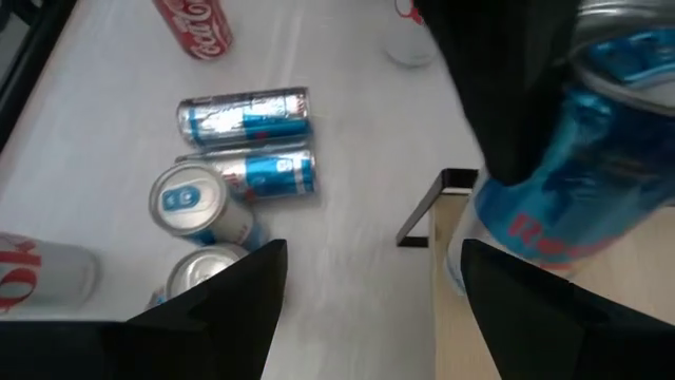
1. Which direction, right or left as seen in the image, should the blue can near 601,183 be nudged to get it closer to the red can near 195,19?
left
2. Hauling the white can near 47,269 over to the red can near 195,19, which side of the white can near 47,269 is the leading side, left or right?
right
3. A bar sliding in from the right side of the image would reach which one last, the white can near 47,269 or the blue can near 601,183?
the white can
4. Suppose the image is rotated 180 degrees. Which of the white can near 47,269 or the red can near 195,19 would end up nearer the bottom edge?
the red can
5. Zoomed in at the bottom of this image and scrolling up, which of the blue can near 601,183 or the white can near 47,269 comes into view first?
the white can
6. With focus locked on the white can near 47,269, does the blue can near 601,183 sit behind the focus or in front of the focus?
in front of the focus
